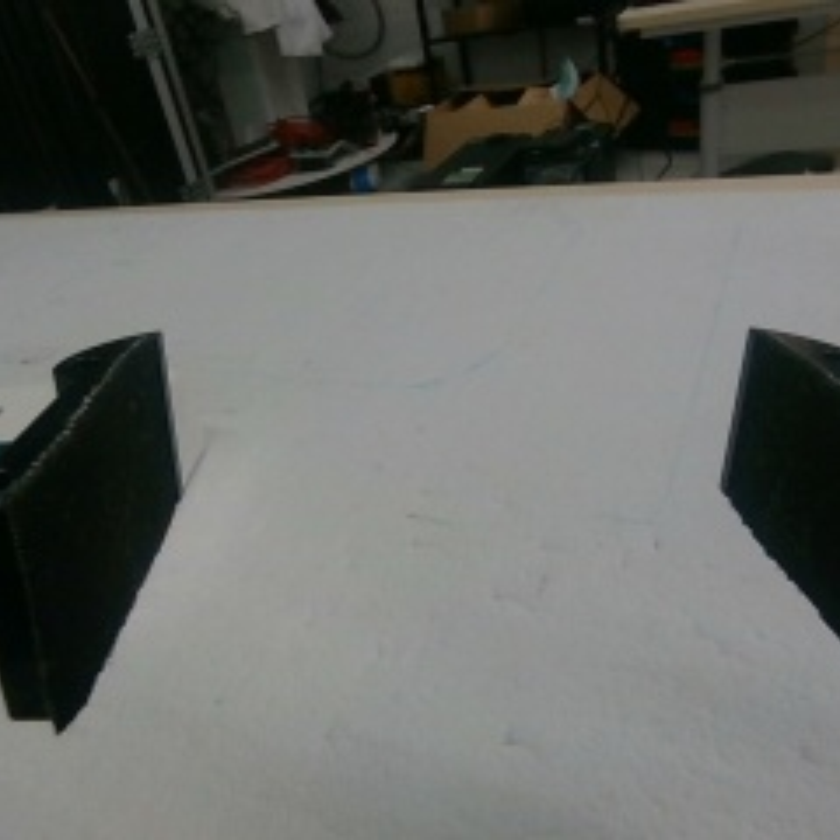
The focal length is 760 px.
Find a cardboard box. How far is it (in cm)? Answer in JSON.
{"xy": [477, 113], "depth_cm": 236.6}
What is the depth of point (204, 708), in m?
0.170
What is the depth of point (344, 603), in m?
0.189
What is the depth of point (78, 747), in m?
0.168
